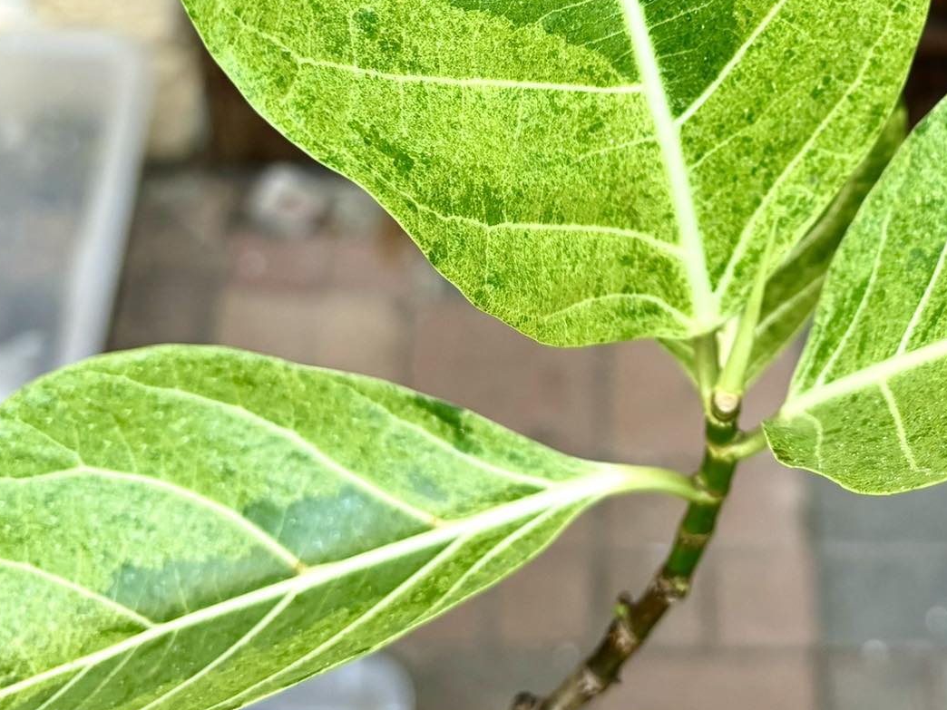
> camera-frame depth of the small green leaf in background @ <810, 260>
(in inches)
The camera is 20.5 in from the small green leaf in background @ <810, 260>.
